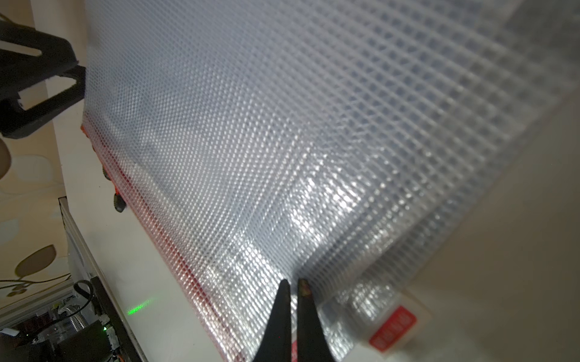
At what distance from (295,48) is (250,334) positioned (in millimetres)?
131

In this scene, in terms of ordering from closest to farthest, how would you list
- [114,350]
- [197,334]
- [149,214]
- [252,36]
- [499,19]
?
[499,19] → [252,36] → [149,214] → [197,334] → [114,350]

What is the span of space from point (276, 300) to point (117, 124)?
155mm

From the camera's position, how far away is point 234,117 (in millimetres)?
84

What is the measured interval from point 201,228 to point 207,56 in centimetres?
8.3

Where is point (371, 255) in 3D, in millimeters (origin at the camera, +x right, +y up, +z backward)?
(28, -24, -69)

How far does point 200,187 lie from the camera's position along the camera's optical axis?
110 millimetres

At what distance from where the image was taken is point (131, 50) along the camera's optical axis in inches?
4.54

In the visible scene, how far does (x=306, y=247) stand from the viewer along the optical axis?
0.08m

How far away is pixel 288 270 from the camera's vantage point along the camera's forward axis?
9.1 cm

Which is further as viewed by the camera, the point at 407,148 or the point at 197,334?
the point at 197,334

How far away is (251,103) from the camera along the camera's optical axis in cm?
7.8

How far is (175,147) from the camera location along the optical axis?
0.11 m

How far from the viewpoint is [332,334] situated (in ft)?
0.28

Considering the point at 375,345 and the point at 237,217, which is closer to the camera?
the point at 375,345

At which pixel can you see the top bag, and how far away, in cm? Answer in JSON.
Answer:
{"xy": [251, 141], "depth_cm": 8.2}

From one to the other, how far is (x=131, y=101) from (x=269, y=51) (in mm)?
110

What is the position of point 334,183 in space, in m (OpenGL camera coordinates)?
(0.015, -0.001, -0.069)
